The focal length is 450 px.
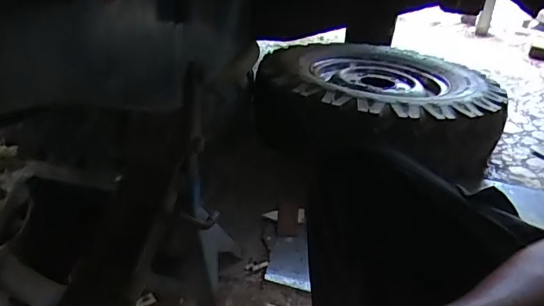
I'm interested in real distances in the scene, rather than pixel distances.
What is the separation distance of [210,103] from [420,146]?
0.525 meters

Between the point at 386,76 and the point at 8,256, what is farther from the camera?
the point at 386,76

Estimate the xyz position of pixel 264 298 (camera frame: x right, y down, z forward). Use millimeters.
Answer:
(-14, 272, 849)

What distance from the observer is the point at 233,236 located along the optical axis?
948 mm

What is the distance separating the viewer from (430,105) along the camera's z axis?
1142mm

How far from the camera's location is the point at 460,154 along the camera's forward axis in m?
1.127

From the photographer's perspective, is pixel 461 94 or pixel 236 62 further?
pixel 461 94

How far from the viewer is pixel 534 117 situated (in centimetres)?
168.7

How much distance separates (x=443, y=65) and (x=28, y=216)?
128.8 centimetres

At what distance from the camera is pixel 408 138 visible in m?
1.101

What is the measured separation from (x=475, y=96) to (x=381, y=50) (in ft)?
1.637

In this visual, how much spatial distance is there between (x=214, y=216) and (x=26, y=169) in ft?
1.764

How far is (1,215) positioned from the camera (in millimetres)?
884

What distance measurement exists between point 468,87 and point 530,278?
1089 millimetres

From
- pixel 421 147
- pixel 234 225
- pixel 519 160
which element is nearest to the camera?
pixel 234 225

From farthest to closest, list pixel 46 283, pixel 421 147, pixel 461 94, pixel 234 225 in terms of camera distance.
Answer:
pixel 461 94 > pixel 421 147 > pixel 234 225 > pixel 46 283

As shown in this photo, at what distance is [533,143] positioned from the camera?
58.32 inches

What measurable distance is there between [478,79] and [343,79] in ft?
1.318

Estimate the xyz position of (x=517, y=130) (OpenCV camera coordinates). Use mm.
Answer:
(835, -75, 1542)

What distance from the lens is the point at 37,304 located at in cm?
75.3

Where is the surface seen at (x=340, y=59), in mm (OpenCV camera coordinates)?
(233, -315, 1536)

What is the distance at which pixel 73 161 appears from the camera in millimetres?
1186

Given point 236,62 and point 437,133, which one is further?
point 437,133
